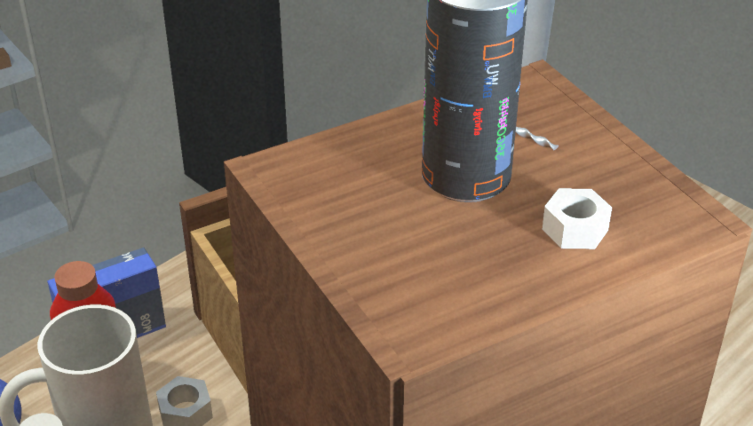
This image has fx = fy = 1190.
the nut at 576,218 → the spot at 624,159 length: 3.5 inches
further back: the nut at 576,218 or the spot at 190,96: the spot at 190,96
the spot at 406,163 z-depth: 28.3 inches
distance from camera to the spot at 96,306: 34.0 inches
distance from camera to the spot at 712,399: 37.3 inches
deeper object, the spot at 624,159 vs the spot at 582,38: the spot at 582,38
